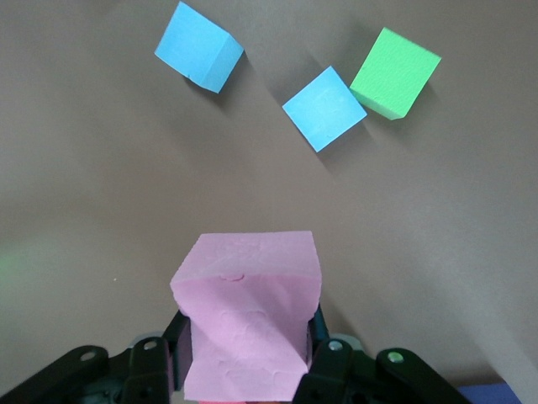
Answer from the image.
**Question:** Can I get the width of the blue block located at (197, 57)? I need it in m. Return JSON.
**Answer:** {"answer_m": 0.081}

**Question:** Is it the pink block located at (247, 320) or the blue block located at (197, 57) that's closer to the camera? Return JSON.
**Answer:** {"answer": "pink block"}

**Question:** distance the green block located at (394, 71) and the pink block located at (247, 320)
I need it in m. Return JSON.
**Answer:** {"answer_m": 0.271}

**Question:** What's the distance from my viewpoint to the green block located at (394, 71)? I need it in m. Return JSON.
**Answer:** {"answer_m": 0.302}

